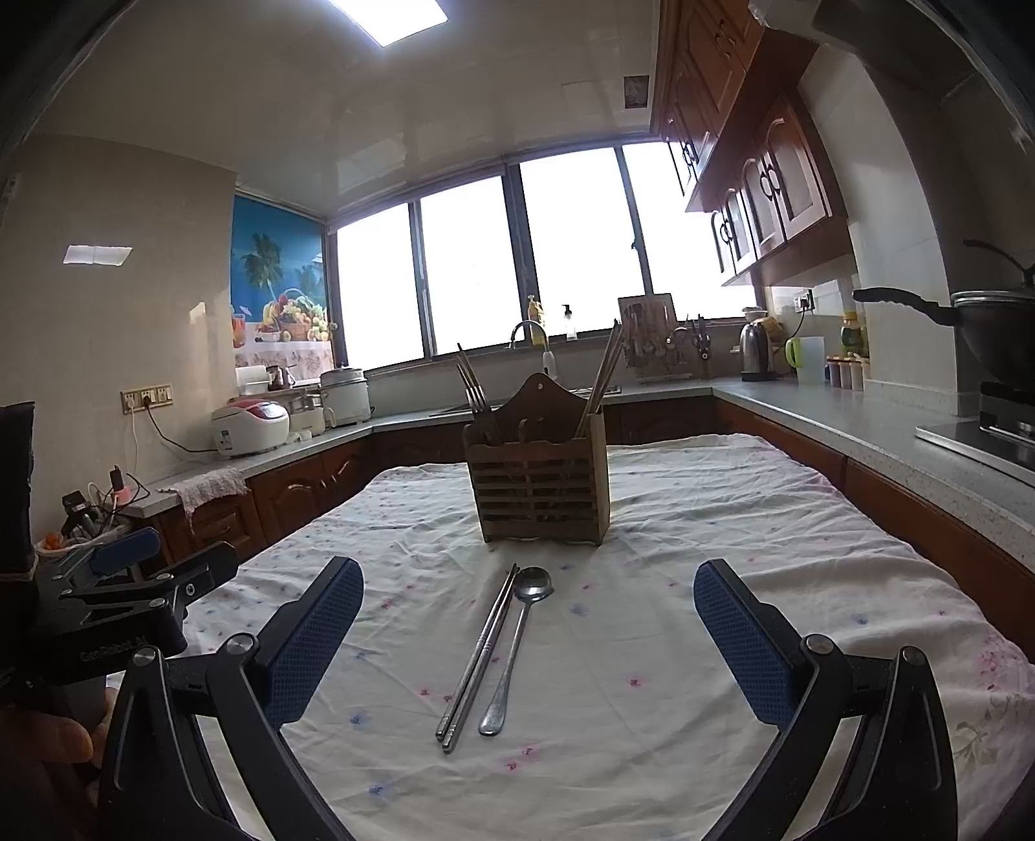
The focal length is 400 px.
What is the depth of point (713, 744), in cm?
14.3
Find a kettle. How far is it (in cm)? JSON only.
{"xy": [756, 351], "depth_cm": 130.9}
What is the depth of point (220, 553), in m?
0.14
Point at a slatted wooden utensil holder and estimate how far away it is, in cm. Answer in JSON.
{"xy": [541, 483], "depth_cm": 42.5}
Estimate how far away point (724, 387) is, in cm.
127.6
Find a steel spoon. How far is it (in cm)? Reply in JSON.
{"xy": [533, 585], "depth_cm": 33.1}
